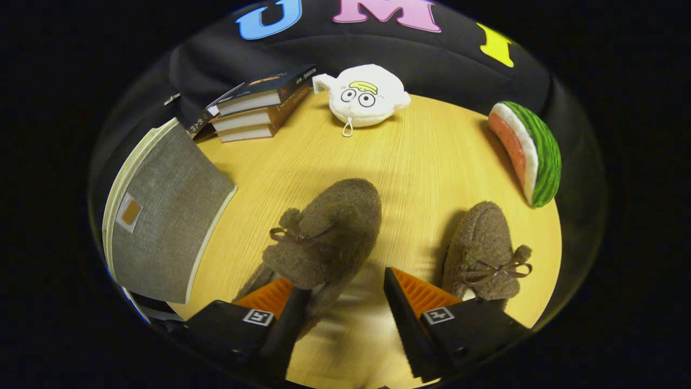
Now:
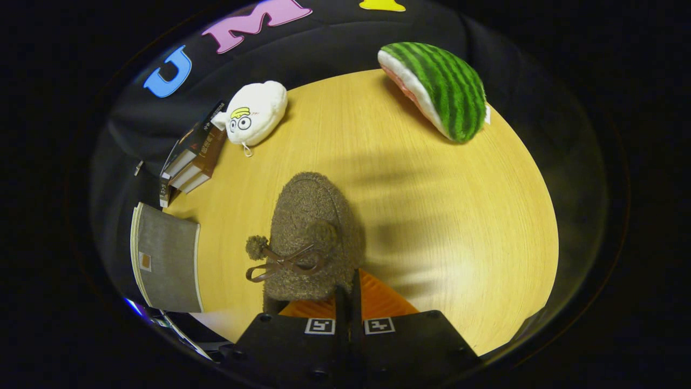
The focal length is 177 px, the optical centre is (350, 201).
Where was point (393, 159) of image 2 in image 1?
[499, 204]
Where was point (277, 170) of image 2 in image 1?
[391, 168]
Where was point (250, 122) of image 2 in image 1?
[373, 102]
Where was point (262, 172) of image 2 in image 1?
[367, 161]
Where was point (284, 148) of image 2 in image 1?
[397, 148]
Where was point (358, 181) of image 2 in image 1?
hidden
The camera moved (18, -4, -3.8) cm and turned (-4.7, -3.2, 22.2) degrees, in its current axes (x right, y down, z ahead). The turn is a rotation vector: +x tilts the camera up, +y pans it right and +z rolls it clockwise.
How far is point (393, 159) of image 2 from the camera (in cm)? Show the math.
In image 1: (499, 204)
Lens distortion: too large to triangulate
Depth: about 23.8 cm
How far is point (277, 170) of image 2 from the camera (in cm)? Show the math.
In image 1: (391, 168)
Lens distortion: too large to triangulate
Depth: about 29.9 cm
